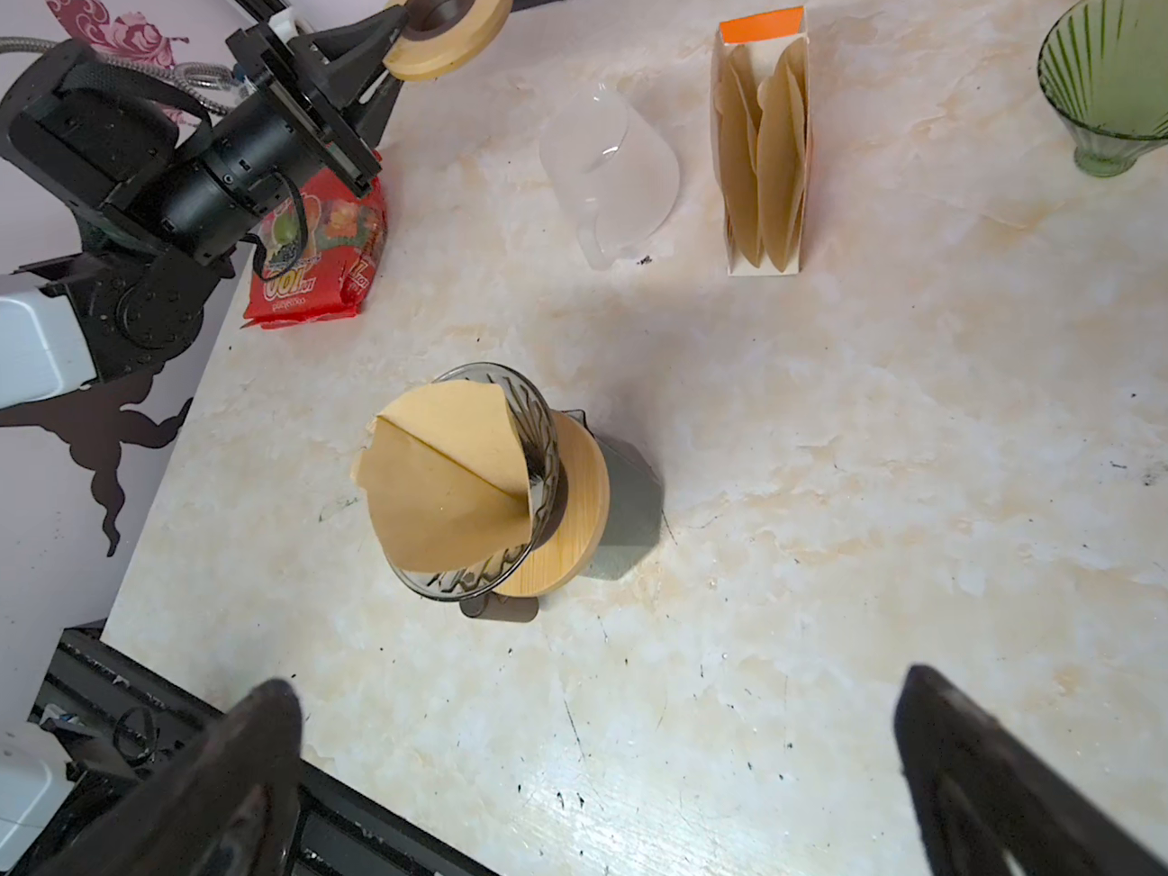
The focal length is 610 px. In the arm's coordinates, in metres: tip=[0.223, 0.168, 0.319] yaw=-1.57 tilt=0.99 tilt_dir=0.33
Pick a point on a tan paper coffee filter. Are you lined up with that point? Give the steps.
Tan paper coffee filter: at (443, 478)
Spot straight below the gripper: (826, 675)
Offset right in the image ≈ -0.163 m
Offset up in the image ≈ 0.091 m
Image right, in the arm's axes = (cos(yaw), sin(yaw)) = (cos(-1.57), sin(-1.57)) = (0.001, -1.000)
Image up, in the arm's axes = (-sin(yaw), cos(yaw)) = (1.000, 0.001)
Move = offset right × image right + offset up × image up = -0.163 × (0.001, -1.000) + 0.091 × (1.000, 0.001) = (0.091, 0.163) m
Target = tip + move = (0.223, 0.168) + (0.091, 0.163) = (0.314, 0.331) m
Distance to move = √(0.091² + 0.163²) = 0.187 m
Lined up (within 0.02 m)? 0.187 ≥ 0.02, so no
